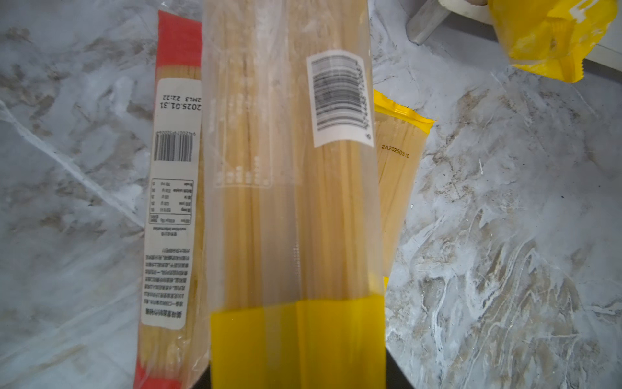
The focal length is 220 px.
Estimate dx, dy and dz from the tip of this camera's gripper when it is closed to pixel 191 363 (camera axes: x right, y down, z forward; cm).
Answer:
(-7.3, 4.3, 4.5)

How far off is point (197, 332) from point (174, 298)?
2.6cm

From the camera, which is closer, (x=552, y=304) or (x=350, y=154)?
(x=350, y=154)

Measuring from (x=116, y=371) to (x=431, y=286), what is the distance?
0.926 ft

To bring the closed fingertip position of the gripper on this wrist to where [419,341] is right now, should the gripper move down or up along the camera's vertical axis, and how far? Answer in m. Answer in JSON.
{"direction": "down", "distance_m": 0.080}

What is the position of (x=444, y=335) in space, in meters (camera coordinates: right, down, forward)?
(0.147, 0.131, 0.233)

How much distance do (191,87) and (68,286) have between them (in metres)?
0.157

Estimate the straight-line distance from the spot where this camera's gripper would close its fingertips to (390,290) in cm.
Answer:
15.4

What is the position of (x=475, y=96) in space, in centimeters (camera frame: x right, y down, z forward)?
(20.4, -12.3, 26.5)

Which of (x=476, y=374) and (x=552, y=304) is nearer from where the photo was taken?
(x=476, y=374)

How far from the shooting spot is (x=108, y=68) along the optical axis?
0.167 meters

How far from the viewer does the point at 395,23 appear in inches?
9.46

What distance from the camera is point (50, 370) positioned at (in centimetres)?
14.7

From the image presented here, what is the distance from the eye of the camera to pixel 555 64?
0.563 ft

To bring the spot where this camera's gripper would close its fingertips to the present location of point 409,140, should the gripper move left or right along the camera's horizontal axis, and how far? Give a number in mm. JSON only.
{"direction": "right", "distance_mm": 95}

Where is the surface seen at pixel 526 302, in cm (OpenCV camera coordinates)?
(27.0, 11.1, 26.8)

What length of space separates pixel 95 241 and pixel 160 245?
5.4 centimetres

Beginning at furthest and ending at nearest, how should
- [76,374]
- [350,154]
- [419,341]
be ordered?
[419,341], [76,374], [350,154]

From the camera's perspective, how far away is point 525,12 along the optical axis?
0.514ft

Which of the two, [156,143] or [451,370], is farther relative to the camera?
[451,370]

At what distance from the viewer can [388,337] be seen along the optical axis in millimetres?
216

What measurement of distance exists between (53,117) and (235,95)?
0.570 ft

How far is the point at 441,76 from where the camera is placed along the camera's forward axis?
0.831 feet

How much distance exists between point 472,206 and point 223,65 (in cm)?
28.6

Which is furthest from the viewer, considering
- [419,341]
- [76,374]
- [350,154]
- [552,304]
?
[552,304]

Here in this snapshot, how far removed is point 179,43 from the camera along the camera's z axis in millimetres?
160

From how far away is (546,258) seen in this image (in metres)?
0.282
